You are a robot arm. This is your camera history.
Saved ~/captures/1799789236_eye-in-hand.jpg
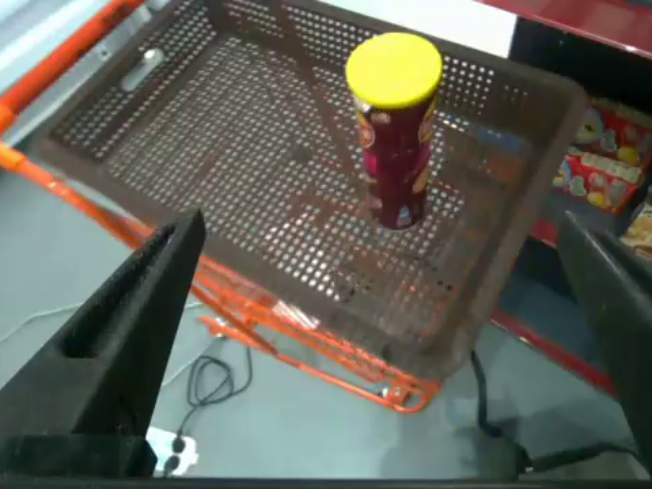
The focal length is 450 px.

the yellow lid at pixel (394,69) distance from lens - 34.4 centimeters
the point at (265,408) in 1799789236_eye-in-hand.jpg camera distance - 120.5 centimeters
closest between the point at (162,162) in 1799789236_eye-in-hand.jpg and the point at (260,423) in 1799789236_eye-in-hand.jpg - the point at (162,162) in 1799789236_eye-in-hand.jpg
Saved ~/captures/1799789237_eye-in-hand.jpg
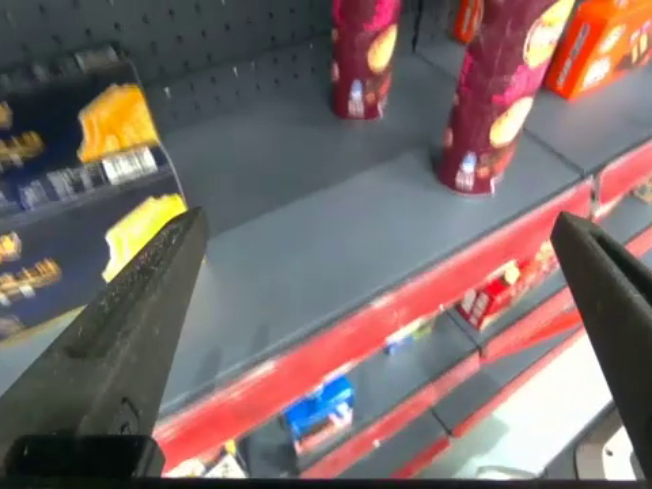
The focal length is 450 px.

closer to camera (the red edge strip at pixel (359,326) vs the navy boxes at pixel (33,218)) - the navy boxes
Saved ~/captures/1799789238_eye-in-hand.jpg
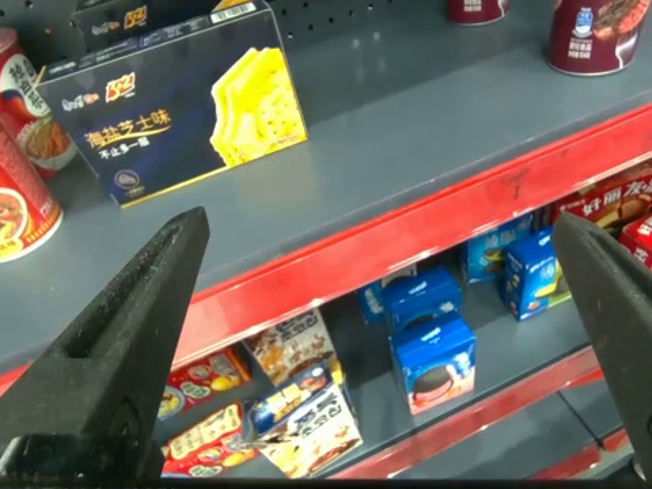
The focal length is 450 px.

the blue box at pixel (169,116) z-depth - 32.0 centimeters
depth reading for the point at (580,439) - 90.9 centimeters
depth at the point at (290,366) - 63.7 centimeters
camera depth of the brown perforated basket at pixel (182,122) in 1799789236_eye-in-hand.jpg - 64.3 centimeters
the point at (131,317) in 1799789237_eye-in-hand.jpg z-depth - 8.6 centimeters
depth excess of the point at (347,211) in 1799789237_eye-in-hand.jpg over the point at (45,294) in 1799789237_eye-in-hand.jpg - 10.3 centimeters
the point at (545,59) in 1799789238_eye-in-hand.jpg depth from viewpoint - 38.8 centimeters
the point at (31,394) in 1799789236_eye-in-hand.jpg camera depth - 7.3 centimeters
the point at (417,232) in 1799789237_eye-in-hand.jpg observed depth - 40.3 centimeters
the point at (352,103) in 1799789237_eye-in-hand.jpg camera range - 48.0 centimeters
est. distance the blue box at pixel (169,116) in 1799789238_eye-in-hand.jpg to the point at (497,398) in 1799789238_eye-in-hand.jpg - 54.3 centimeters
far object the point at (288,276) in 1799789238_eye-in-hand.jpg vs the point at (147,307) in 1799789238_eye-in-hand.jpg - the point at (288,276) in 1799789238_eye-in-hand.jpg
